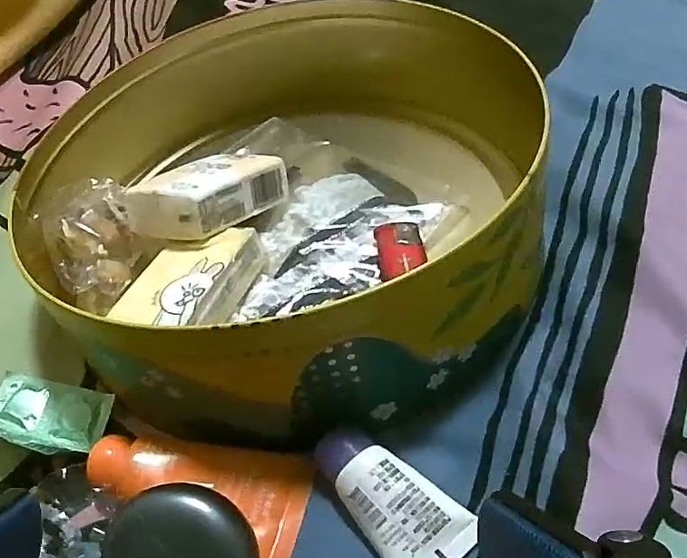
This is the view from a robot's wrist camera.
(1) is the point at <240, 403> closer than 40cm to the camera
Solution: yes
(2) Report the depth difference of the point at <459, 170> with respect to the point at <494, 308>. Measure in centimeters.
Solution: 11.4cm
(3) Of the point at <397, 239> and the point at <670, 504>, which lies nearer to the camera?
Solution: the point at <670, 504>
(4) Between the point at <445, 230> and the point at <494, 308>, how far is it? Measure in centimeters.
Solution: 8.7cm
(5) the depth at the point at <445, 230>? Measure in centimeters.
Solution: 35.1cm
(6) How far would I have to move to get from the point at <397, 239> to the point at <459, 170> in a straight line? Measure in centimeters.
Solution: 7.8cm
